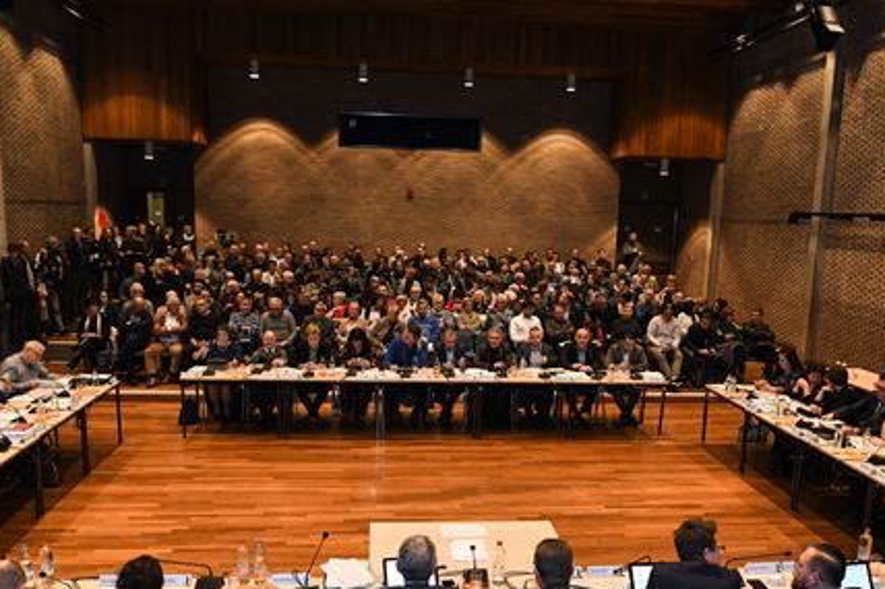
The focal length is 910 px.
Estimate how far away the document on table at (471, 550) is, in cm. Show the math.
Edges: (448, 551), (487, 550)
Physical size ≈ 23.4 cm
Apparent size = √((487 − 448)² + (551 − 550)²) = 39 px
Distance = focal length × physical size / apparent size = 910 × 23.4 / 39 = 546.0 cm
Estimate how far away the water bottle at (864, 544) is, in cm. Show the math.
Edges: (867, 527), (863, 561)
Physical size ≈ 21.5 cm
Apparent size = √((867 − 863)² + (561 − 527)²) = 34 px
Distance = focal length × physical size / apparent size = 910 × 21.5 / 34 = 575.4 cm
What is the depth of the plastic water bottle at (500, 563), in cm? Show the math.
Edges: (500, 539), (500, 583)
Physical size ≈ 25.0 cm
Apparent size = 583 − 539 = 44 px
Distance = focal length × physical size / apparent size = 910 × 25.0 / 44 = 517.0 cm
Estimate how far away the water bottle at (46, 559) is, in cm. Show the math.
Edges: (48, 543), (47, 578)
Physical size ≈ 18.9 cm
Apparent size = √((48 − 47)² + (578 − 543)²) = 35 px
Distance = focal length × physical size / apparent size = 910 × 18.9 / 35 = 491.4 cm
